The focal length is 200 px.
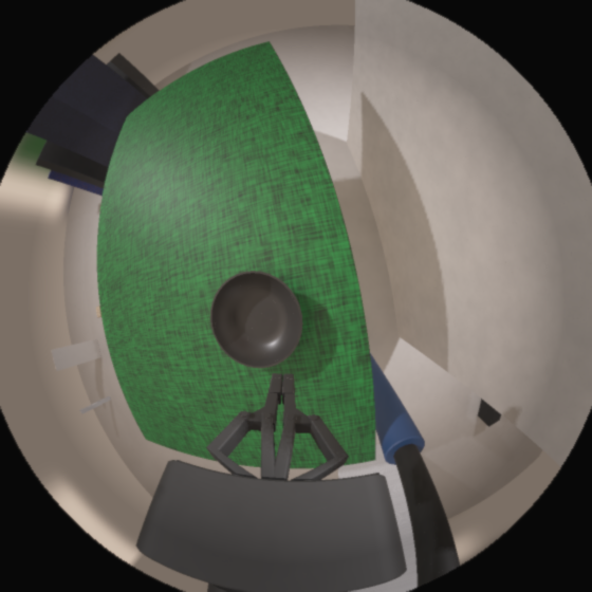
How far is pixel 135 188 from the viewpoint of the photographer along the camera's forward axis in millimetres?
349

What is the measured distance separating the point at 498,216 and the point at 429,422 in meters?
1.578

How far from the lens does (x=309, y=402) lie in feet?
0.998

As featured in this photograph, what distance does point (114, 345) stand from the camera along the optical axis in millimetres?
383

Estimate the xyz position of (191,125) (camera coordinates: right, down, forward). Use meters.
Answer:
(-0.268, -0.439, 0.317)

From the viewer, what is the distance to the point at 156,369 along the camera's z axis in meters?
0.355

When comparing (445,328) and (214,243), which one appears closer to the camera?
(214,243)

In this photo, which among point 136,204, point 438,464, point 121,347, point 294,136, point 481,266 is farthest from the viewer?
point 438,464

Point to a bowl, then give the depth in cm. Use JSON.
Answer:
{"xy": [256, 319], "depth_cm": 30.6}

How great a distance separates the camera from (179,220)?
1.070ft

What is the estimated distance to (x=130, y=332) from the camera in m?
0.365

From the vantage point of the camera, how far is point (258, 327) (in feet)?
1.003

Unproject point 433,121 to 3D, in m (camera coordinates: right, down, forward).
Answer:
(0.364, -0.462, 0.274)

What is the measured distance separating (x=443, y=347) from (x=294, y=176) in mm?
723

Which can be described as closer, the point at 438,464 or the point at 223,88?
the point at 223,88

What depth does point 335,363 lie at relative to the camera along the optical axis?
29.4 centimetres

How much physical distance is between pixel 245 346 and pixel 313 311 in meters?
0.122

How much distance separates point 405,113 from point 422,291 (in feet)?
2.224
